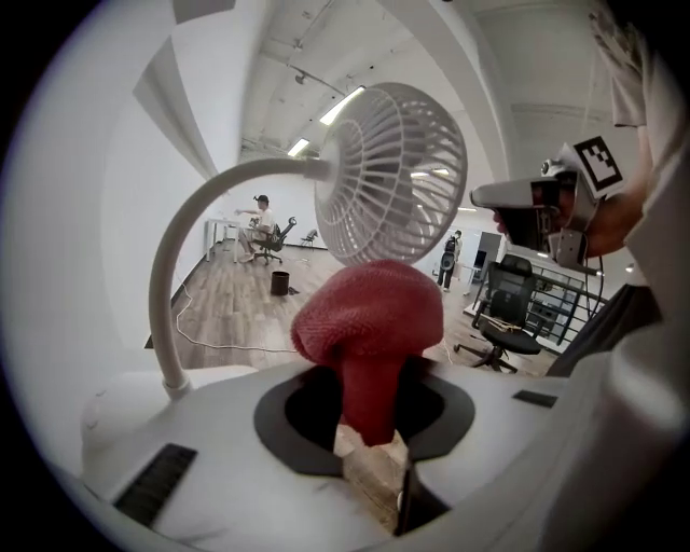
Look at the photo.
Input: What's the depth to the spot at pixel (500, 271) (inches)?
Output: 53 inches from the camera.
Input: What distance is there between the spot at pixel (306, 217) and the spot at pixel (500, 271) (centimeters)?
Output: About 517 centimeters apart.
